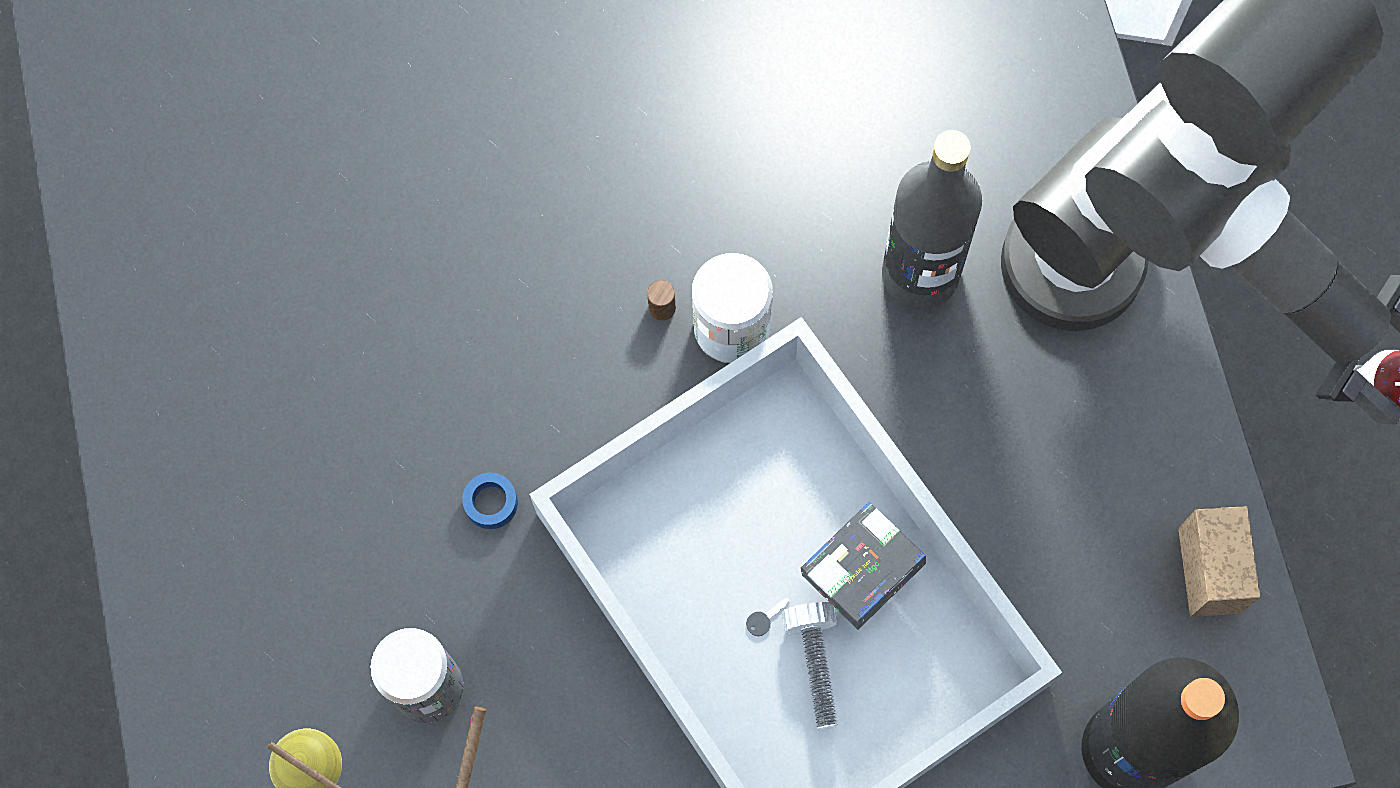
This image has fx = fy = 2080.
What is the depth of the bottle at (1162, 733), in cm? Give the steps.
Real size ≈ 8.3 cm
Opposite edges: (1127, 686), (1192, 772)
Size in the image = sqrt((1192 - 1127)^2 + (772 - 686)^2) = 108 px
Distance from the camera = focal length * real size / size in the image = 2080 * 8.3 / 108 = 159.9 cm
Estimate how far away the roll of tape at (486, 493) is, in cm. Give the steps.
Real size ≈ 5.3 cm
Opposite edges: (478, 476), (502, 525)
Size in the image = sqrt((502 - 478)^2 + (525 - 476)^2) = 55 px
Distance from the camera = focal length * real size / size in the image = 2080 * 5.3 / 55 = 200.4 cm
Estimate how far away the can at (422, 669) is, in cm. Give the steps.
Real size ≈ 6.3 cm
Opposite edges: (390, 702), (443, 649)
Size in the image = sqrt((443 - 390)^2 + (702 - 649)^2) = 75 px
Distance from the camera = focal length * real size / size in the image = 2080 * 6.3 / 75 = 174.7 cm
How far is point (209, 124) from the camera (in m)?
2.070
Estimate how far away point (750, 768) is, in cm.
187.5
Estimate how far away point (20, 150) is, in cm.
305.3
